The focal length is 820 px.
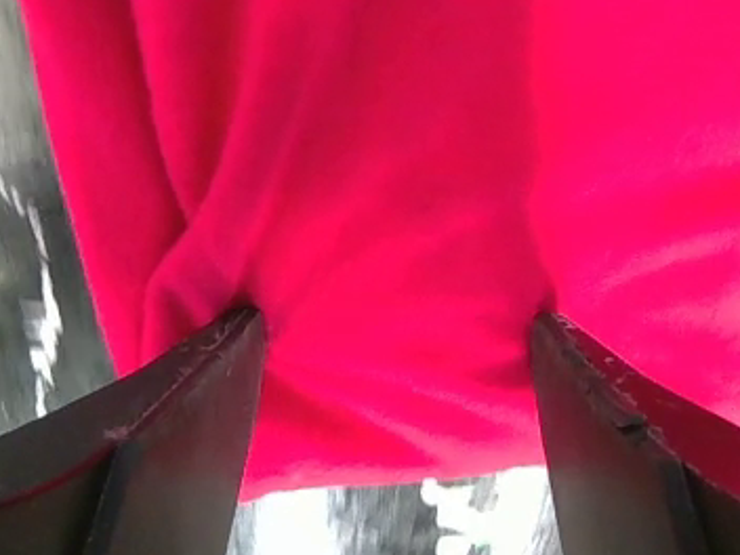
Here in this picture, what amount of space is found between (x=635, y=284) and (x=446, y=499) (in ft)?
0.241

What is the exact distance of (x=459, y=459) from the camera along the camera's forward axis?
0.552 ft

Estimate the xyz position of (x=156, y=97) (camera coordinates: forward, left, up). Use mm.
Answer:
(124, 32, 27)

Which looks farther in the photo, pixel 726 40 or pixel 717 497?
pixel 726 40

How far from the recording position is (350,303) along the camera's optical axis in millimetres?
143

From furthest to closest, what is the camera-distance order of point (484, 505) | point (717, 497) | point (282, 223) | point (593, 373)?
point (484, 505)
point (282, 223)
point (593, 373)
point (717, 497)

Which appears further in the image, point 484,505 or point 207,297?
point 484,505

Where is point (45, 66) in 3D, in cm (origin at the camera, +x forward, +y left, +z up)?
(12.1, 4.8, 3.1)

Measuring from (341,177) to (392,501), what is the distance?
3.52 inches

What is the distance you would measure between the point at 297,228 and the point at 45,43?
0.047 m

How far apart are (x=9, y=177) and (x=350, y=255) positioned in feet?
0.185

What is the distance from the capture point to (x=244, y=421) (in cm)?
14.9

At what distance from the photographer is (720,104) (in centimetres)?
13.6

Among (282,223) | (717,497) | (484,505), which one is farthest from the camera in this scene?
(484,505)

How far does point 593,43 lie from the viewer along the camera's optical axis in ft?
0.417

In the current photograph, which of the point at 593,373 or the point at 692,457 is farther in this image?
the point at 593,373

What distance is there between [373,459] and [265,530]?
0.129 feet

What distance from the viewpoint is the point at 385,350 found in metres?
0.149

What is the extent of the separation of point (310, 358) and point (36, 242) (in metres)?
0.051

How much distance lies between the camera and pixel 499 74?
12.7cm

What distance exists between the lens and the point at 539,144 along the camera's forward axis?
13.3cm

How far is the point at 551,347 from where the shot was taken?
0.137 meters

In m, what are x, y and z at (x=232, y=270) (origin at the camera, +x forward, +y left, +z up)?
(0.139, 0.023, 0.001)
